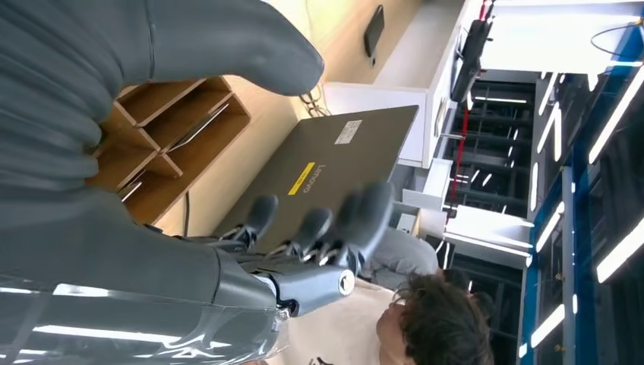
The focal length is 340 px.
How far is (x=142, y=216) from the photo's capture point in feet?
0.878
